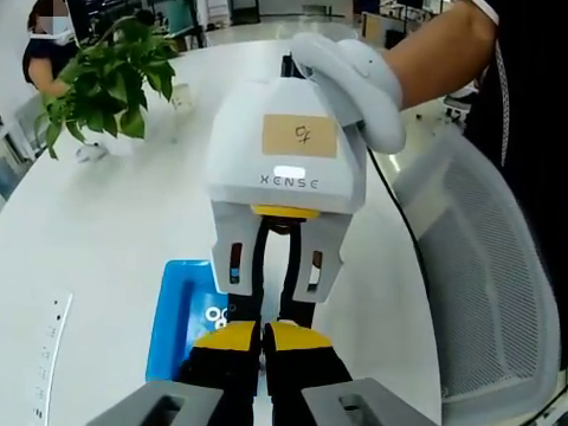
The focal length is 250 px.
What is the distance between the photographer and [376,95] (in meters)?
0.077

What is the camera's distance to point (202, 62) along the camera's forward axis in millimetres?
1067

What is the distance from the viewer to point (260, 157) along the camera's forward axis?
80mm

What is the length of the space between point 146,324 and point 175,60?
1.436 metres

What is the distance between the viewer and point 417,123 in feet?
6.700

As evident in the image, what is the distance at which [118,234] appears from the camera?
39.0 centimetres

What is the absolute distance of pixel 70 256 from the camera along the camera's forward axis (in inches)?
13.88

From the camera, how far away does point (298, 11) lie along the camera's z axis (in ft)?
14.925

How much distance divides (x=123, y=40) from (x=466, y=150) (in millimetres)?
706

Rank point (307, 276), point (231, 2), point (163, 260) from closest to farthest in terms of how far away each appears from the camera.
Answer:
point (307, 276) < point (163, 260) < point (231, 2)

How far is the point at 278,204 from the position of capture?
3.40 inches

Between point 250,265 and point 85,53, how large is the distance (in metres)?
0.628

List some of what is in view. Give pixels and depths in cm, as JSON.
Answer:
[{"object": "blue container", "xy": [175, 321], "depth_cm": 28.9}]

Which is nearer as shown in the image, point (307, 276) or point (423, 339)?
point (307, 276)

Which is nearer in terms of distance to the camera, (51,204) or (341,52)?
(341,52)

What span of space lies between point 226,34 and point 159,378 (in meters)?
5.498

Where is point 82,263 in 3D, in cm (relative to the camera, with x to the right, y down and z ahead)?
(-36.9, 9.6, 34.5)

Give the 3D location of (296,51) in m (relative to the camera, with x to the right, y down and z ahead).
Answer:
(0.006, -0.063, 0.084)
